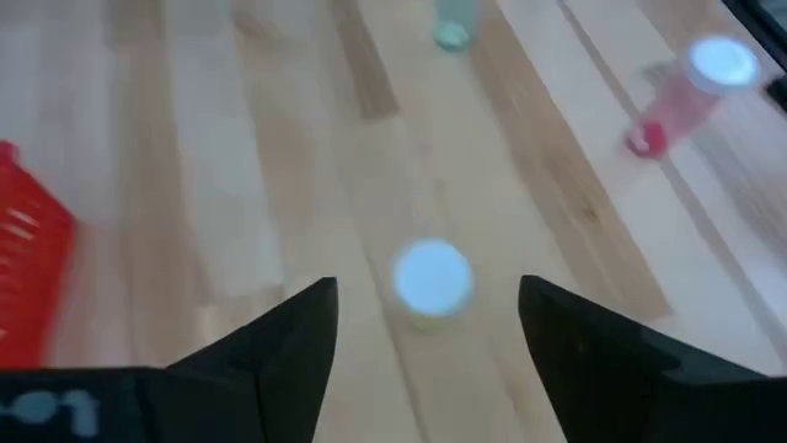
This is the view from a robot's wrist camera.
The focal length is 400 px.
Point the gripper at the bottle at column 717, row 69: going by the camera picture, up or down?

up

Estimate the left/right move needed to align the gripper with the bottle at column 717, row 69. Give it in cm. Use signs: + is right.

12.5

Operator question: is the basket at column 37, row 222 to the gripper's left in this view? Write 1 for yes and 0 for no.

1

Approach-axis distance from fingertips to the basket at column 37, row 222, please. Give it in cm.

7.7

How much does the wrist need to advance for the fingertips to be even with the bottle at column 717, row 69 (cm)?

8.3

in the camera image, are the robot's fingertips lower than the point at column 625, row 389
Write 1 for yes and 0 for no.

0

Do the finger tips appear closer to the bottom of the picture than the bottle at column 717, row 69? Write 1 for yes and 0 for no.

1

